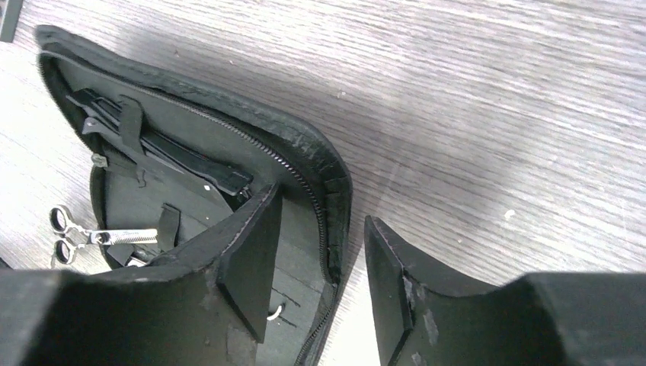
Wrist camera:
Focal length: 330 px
Prompt: How far across, left or right, is the scissors from the jaws? [millimeters] Leave out the unit. Count right as positive.
Response: -240

Prompt: Which way should the end effector shift to line up with the zip case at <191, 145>, left or right?
Response: left

Prompt: Is the strap at <169, 219> sitting left or right of the fingertips?
Response: left

Prompt: Compute the distance along the gripper's forward axis from the finger tips to the strap at <169, 219>. [millimeters] Leave out the unit.
Response: 42

Prompt: For this image, determine the depth of the zip case. [millimeters] Leave out the unit.
Response: 167

Prompt: Ignoring left-right and up-down, how far ahead of the fingers along the approach axis is the scissors? [millimeters] Leave out the unit.
Response: 81

